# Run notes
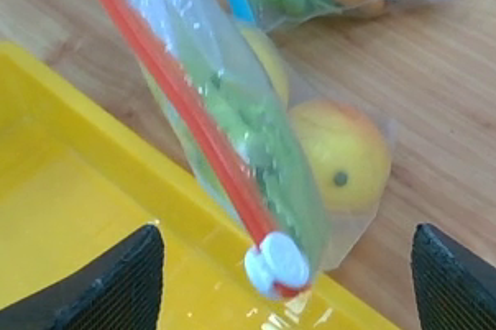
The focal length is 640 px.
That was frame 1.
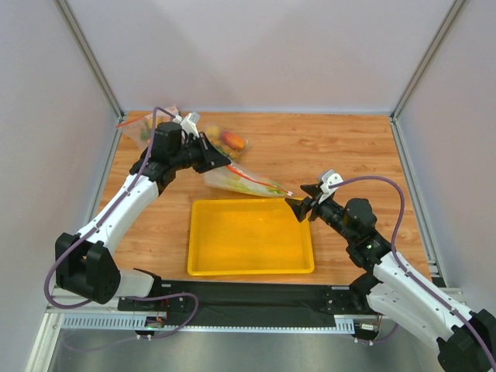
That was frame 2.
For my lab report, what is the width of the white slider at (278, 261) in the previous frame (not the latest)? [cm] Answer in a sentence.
Side to side, the width of the white slider at (278, 261) in the previous frame (not the latest) is about 1.6 centimetres.
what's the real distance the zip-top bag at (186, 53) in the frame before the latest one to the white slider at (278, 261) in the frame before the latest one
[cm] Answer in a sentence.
The 3D distance between the zip-top bag at (186, 53) in the frame before the latest one and the white slider at (278, 261) in the frame before the latest one comes to 7.7 centimetres.
